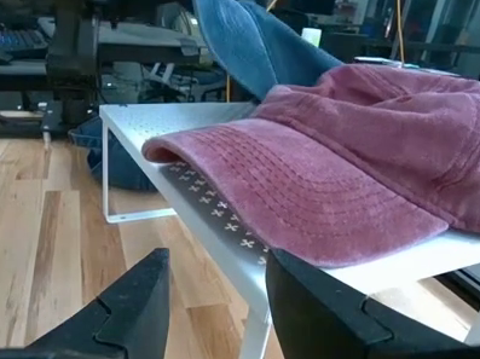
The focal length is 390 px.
Relative to the jaws, the side-to-side position of the maroon cap at pixel (372, 160) is 8.8 cm to the right.
Along the camera's viewing axis, the maroon cap at pixel (372, 160) is 20.6 cm out.
